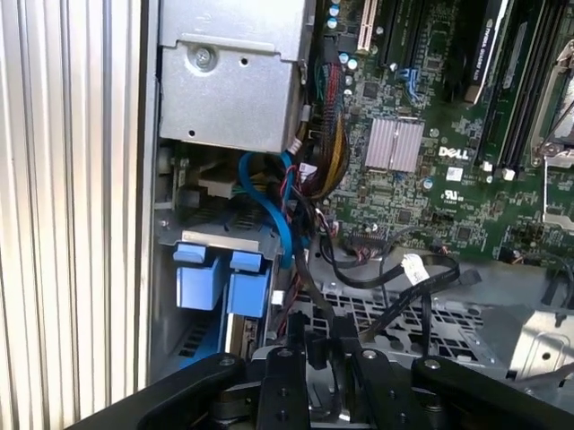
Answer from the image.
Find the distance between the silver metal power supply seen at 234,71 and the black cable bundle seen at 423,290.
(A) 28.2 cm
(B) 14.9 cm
B
